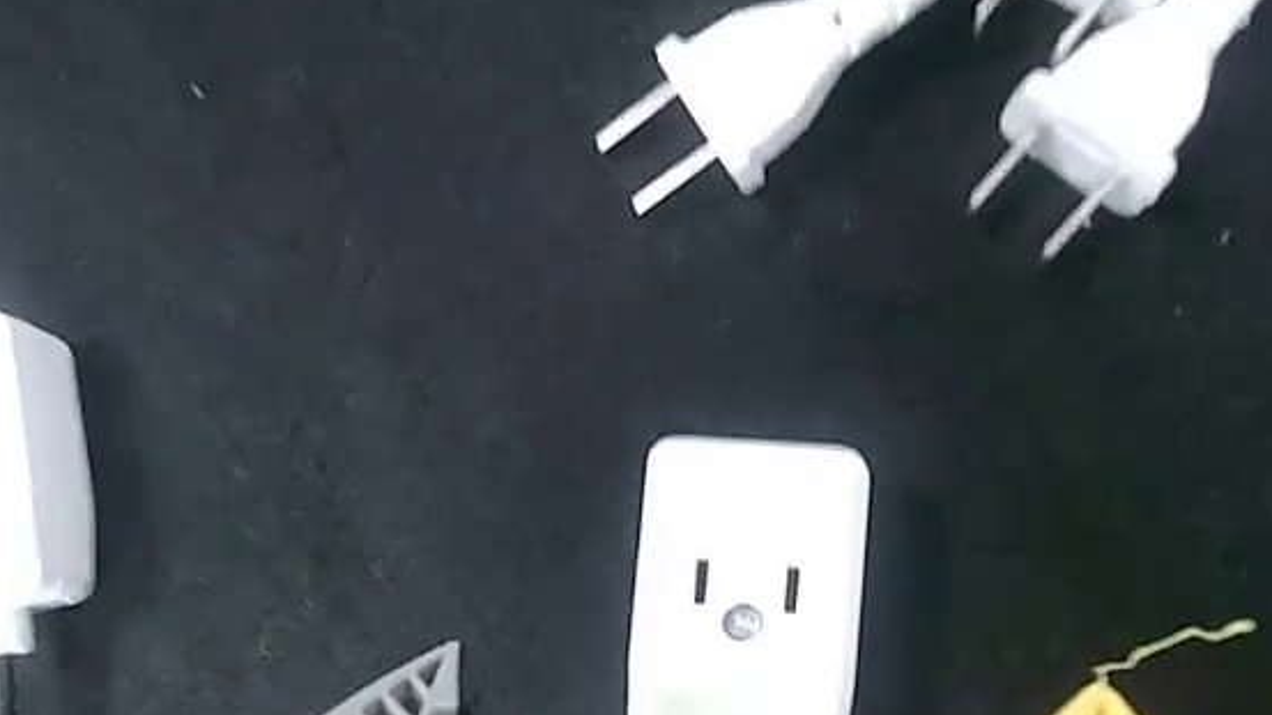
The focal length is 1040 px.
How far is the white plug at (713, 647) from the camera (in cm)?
13.8
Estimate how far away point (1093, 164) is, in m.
0.151
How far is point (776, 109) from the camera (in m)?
0.158
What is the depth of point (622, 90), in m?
0.177
